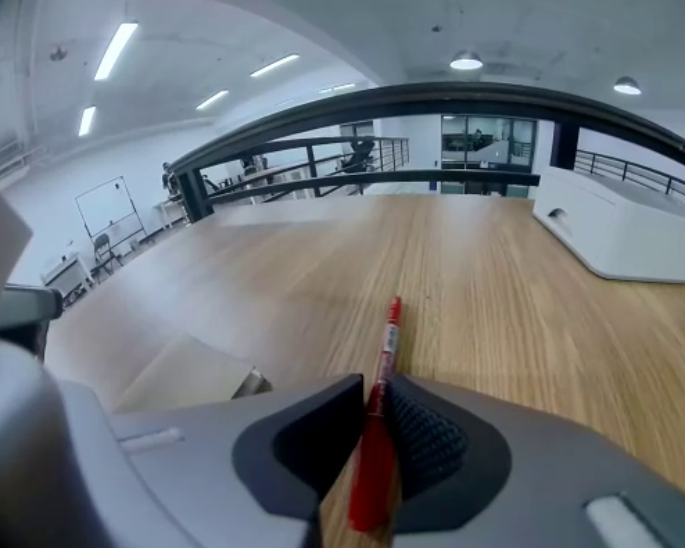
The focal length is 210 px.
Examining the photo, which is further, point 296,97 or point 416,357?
point 296,97

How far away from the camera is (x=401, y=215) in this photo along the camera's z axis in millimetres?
328

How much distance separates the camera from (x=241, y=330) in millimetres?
172

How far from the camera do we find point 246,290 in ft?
0.732

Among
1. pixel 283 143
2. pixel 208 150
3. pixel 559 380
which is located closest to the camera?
pixel 559 380

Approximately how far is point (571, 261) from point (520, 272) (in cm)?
8.2

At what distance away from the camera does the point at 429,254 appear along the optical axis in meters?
0.215

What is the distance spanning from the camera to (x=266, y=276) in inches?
9.40

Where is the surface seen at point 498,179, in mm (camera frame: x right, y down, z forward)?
(403, -255, 432)

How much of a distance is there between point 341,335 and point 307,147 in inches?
86.09

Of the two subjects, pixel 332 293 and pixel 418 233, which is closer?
pixel 332 293

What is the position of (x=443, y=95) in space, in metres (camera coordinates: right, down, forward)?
(0.211, -0.409, 0.352)

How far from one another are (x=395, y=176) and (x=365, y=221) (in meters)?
0.308

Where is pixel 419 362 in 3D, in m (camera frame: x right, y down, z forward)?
(0.046, 0.054, 0.116)

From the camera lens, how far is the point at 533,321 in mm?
113

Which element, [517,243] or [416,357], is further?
[517,243]

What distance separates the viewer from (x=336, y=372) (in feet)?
0.404

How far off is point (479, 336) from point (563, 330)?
0.223 ft

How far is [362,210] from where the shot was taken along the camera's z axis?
38.2 cm

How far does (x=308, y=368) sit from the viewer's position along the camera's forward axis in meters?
0.130

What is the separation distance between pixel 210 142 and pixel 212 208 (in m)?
0.369

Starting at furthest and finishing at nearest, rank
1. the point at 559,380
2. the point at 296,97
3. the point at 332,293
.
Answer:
the point at 296,97 > the point at 332,293 > the point at 559,380
